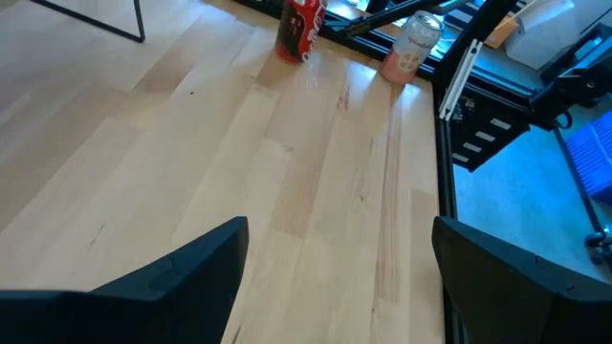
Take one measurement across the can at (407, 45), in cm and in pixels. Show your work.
Actual size ≈ 6.0 cm
Edge pixels: (397, 39), (425, 57)
Size in the image = √((425 - 397)² + (57 - 39)²) = 33 px
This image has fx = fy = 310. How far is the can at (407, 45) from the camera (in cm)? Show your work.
Distance = focal length · actual size / size in the image = 310 · 6.0 / 33 = 56.4 cm
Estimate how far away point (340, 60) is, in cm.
59.6
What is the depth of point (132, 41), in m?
0.466
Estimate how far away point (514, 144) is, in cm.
215.1
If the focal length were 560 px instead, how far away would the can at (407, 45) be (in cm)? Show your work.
Distance = focal length · actual size / size in the image = 560 · 6.0 / 33 = 101.8 cm
